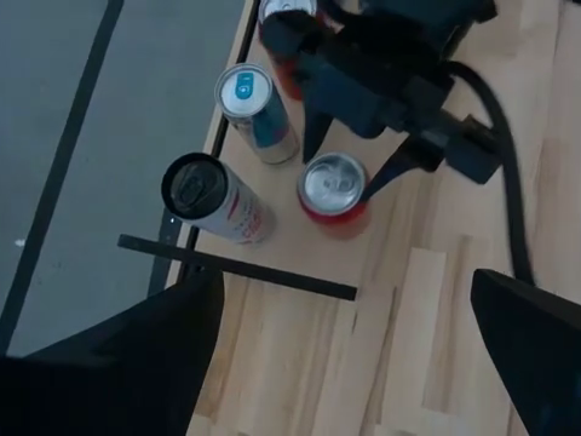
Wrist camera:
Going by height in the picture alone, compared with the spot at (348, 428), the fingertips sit higher.
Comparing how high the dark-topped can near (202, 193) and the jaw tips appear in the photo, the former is higher.
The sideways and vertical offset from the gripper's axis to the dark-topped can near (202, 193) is 0.10 m left and 0.03 m down.
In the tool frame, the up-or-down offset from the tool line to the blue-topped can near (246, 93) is 0.04 m up.
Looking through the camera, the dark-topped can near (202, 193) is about 0.30 m away.
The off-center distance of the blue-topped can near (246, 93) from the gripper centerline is 0.08 m left.
